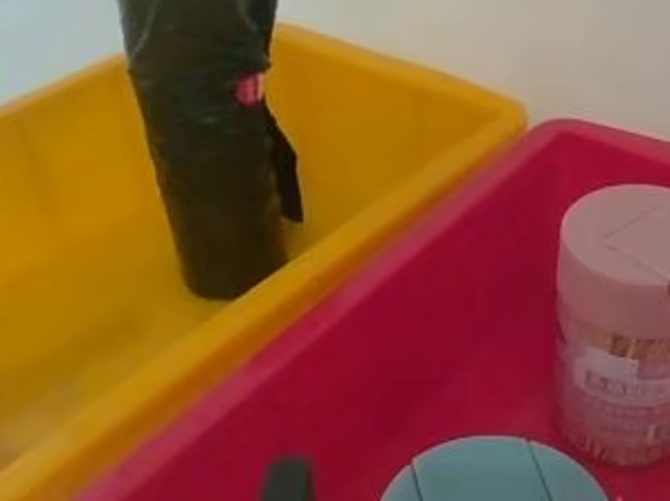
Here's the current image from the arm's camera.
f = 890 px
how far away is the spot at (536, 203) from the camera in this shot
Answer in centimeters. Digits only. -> 32.1
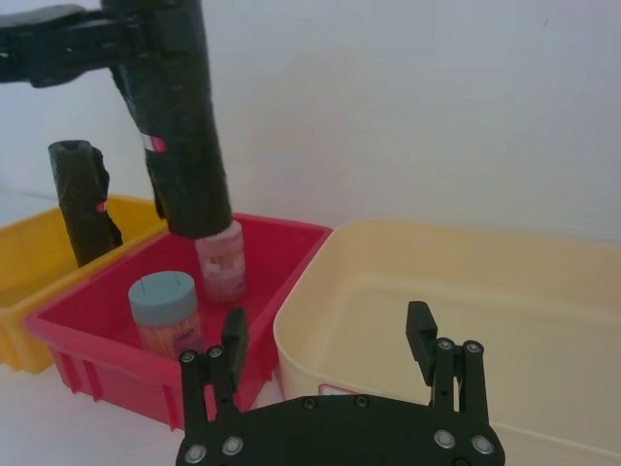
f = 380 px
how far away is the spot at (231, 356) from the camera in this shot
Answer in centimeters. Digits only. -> 15.0
